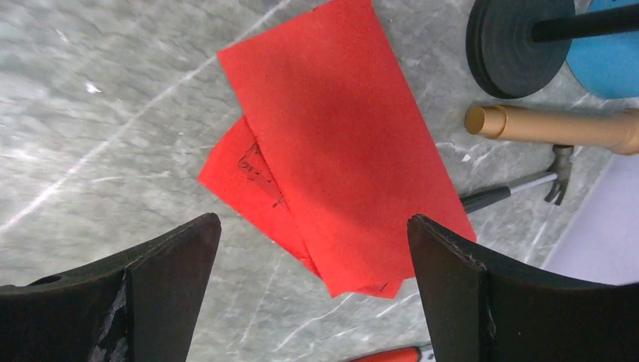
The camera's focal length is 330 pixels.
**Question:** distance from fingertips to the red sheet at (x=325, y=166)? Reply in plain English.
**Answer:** My estimate: 10.3 centimeters.

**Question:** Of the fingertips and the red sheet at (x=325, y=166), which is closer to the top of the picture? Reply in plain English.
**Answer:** The red sheet at (x=325, y=166) is closer to the top edge than the fingertips.

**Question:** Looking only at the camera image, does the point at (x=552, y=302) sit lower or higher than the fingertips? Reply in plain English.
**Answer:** In the camera image, the point at (x=552, y=302) appears lower than the fingertips.

